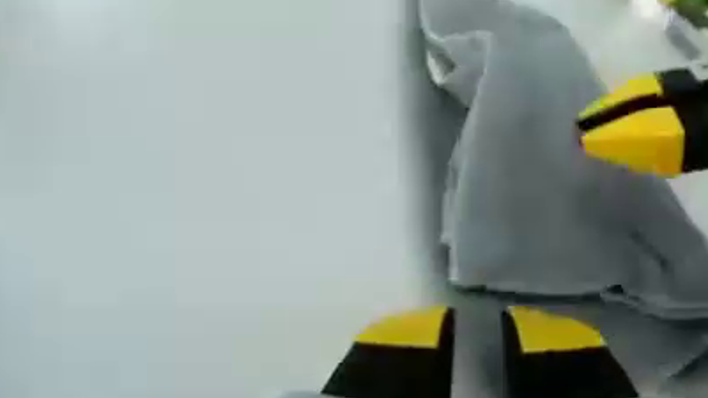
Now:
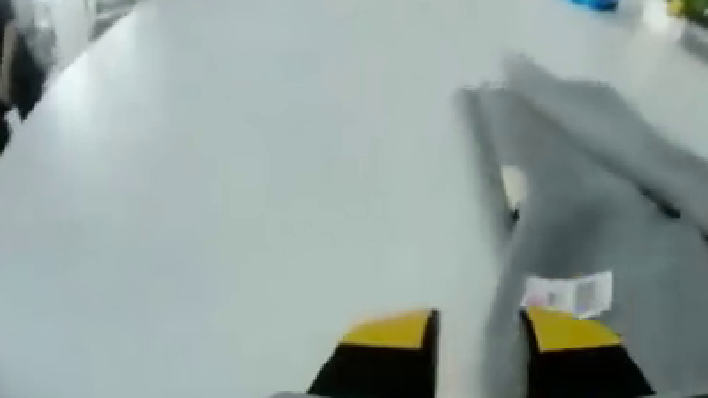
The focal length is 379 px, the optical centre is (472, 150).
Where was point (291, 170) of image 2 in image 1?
[226, 9]
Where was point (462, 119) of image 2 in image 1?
[410, 9]
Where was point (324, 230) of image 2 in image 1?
[231, 62]
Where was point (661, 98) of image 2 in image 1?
[623, 64]
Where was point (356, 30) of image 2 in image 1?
out of view
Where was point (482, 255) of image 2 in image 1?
[373, 123]
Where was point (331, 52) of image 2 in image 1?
out of view
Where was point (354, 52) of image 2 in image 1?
out of view
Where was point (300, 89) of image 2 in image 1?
out of view
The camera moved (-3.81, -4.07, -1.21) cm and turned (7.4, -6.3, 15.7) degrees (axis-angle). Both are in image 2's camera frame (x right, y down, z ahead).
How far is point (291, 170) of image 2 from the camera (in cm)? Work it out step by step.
Match in image 1: (226, 9)
Lens distortion: too large to triangulate
Depth by eye ~ 26.7 cm
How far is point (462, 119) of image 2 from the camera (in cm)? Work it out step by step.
Match in image 1: (410, 9)
Lens distortion: too large to triangulate
Depth by eye ~ 35.3 cm
